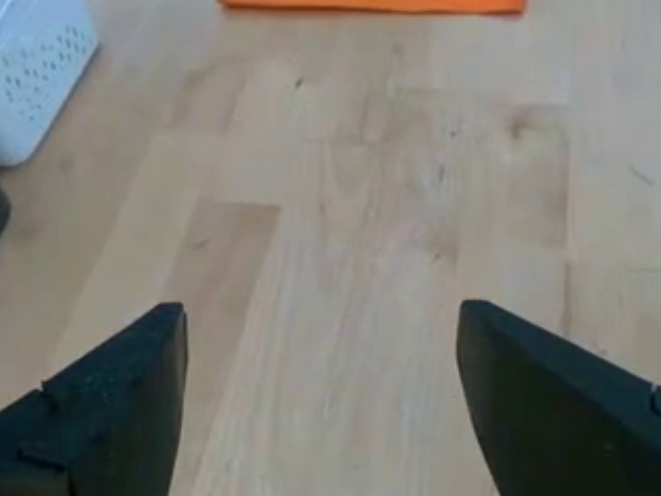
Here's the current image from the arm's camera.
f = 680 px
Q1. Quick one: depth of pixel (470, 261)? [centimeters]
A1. Estimated at 32.2 cm.

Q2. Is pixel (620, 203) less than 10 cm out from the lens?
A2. No

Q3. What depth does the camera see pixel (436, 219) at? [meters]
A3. Around 0.338 m.

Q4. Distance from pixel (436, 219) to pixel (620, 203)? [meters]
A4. Roughly 0.083 m in a straight line.

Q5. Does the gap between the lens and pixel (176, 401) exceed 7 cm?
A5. Yes

